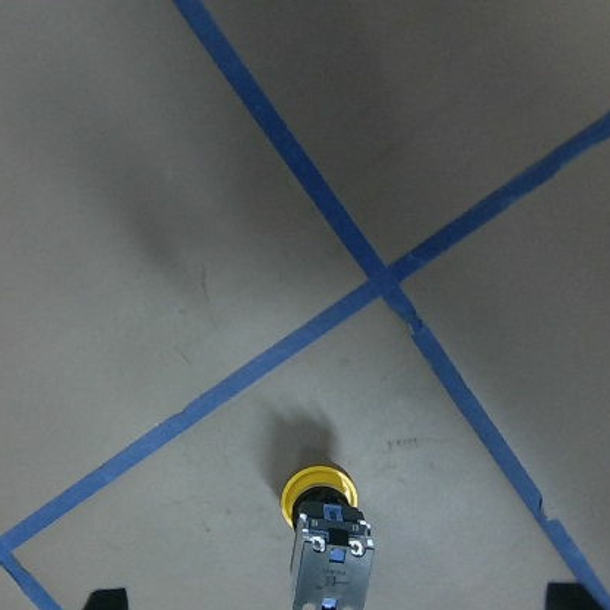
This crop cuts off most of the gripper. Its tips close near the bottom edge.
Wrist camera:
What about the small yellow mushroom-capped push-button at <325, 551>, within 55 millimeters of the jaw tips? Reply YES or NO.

NO

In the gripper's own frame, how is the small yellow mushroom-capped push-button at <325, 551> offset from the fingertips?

6 millimeters to the right, then 37 millimeters down, then 116 millimeters forward

